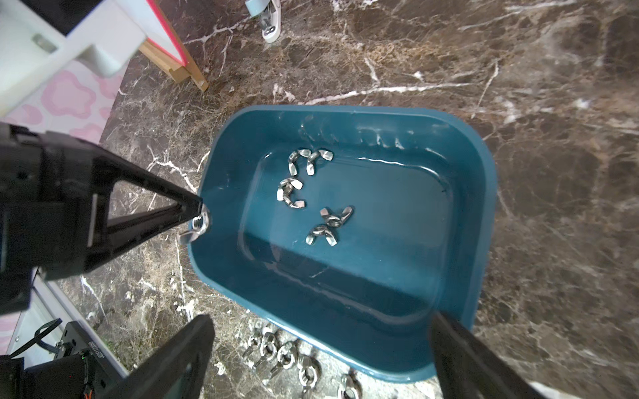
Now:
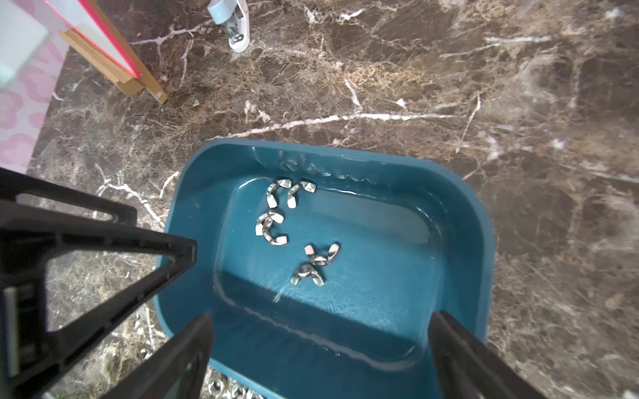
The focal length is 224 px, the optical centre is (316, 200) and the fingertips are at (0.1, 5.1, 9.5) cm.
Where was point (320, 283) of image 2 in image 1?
[333, 242]
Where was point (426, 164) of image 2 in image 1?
[433, 113]
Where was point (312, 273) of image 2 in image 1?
[325, 232]
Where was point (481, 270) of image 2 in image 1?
[481, 220]
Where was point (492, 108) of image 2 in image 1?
[510, 73]
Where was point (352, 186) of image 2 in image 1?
[367, 152]
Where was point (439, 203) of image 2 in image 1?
[449, 161]
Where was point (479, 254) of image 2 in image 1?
[480, 204]
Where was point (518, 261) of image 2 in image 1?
[534, 222]
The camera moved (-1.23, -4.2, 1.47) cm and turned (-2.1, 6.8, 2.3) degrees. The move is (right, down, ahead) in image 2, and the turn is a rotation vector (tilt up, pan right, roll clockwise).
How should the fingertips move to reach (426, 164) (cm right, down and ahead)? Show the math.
In image 1: (433, 113)
Lens distortion: small
With the camera's turn undone = (433, 113) rotated by (2.1, -6.8, -2.3) degrees = (399, 104)
Disparity in y = 104 − 164 = -60 px
Pixels from centre = 104 − 200 = -96 px
Depth = (focal length × move down − pixels from centre × move ahead) / disparity = (224 × (-4.2) − (-96) × 1.47) / (-60) = (-940.8 − (-141.12)) / (-60) = -799.68 / (-60) = 13.3 cm
Right of the camera = (x − centre x) × depth / focal length = (426 − 316) × 13.3 / 224 = 6.5 cm
Down from the camera = (y − centre y) × depth / focal length = (164 − 200) × 13.3 / 224 = -2.1 cm
From the fingertips = (right, down, depth) − fingertips = (6.5, -2.1, 13.3) − (0.1, 5.1, 9.5) = (6.4, -7.2, 3.8) cm
Would the fingertips close on that exact spot? no
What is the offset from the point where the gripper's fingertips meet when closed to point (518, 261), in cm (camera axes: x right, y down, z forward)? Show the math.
In image 1: (534, 222)
Lens distortion: small
With the camera's turn undone = (534, 222) rotated by (2.1, -6.8, -2.3) degrees = (487, 205)
Disparity in y = 205 − 261 = -56 px
Pixels from centre = 205 − 200 = 5 px
Depth = (focal length × move down − pixels from centre × move ahead) / disparity = (224 × (-4.2) − 5 × 1.47) / (-56) = (-940.8 − 7.35) / (-56) = -948.15 / (-56) = 16.9 cm
Right of the camera ≈ 15.2 cm
Down from the camera ≈ 4.4 cm
From the fingertips = (right, down, depth) − fingertips = (15.2, 4.4, 16.9) − (0.1, 5.1, 9.5) = (15.1, -0.7, 7.4) cm
Would the fingertips close on that exact spot? no
